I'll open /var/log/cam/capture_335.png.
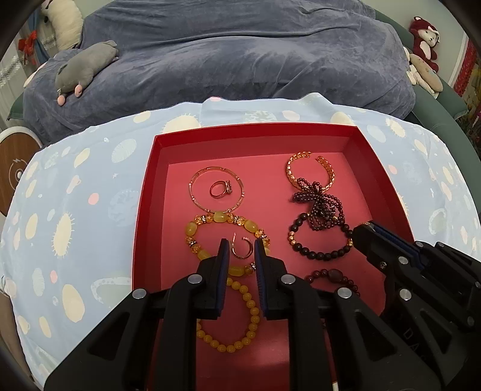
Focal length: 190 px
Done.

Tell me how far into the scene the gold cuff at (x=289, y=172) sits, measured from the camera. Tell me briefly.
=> The gold cuff at (x=289, y=172) sits about 7.9 inches away.
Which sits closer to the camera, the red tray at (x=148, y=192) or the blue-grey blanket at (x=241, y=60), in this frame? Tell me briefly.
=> It looks like the red tray is nearer.
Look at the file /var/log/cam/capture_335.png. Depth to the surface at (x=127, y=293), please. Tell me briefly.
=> 5.4 inches or so.
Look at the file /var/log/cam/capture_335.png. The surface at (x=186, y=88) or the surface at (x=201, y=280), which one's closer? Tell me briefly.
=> Going with the surface at (x=201, y=280).
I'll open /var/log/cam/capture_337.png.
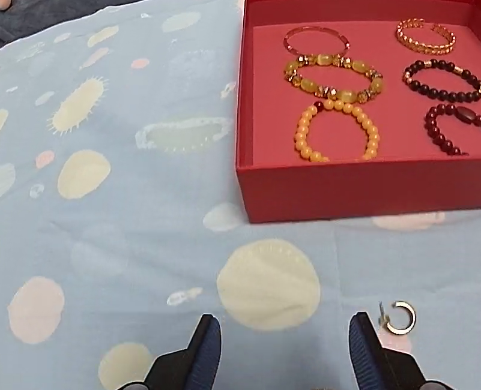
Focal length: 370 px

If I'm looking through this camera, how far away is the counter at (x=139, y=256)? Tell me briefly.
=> About 8.4 inches from the camera.
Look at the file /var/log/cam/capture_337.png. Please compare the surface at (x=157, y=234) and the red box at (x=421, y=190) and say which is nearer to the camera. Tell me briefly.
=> That's the red box at (x=421, y=190).
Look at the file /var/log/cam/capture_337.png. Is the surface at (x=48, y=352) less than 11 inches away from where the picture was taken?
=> Yep.
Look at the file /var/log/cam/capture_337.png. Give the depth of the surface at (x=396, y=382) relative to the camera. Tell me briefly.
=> Roughly 3.0 inches from the viewpoint.
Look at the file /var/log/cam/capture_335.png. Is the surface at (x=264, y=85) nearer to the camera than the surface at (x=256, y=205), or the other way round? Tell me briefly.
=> The surface at (x=256, y=205) is nearer the lens.
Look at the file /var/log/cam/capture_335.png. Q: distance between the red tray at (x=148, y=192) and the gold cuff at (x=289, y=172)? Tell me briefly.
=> 5.8 inches
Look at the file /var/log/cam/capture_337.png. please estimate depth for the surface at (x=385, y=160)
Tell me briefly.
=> It's roughly 6.4 inches from the lens.
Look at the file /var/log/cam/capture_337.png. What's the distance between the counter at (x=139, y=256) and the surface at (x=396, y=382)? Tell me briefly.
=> Roughly 6.7 inches.
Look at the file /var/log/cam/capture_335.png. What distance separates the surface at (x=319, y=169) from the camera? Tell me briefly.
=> About 8.3 inches.
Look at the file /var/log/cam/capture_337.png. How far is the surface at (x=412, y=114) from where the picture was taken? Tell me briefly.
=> Maybe 9.8 inches.
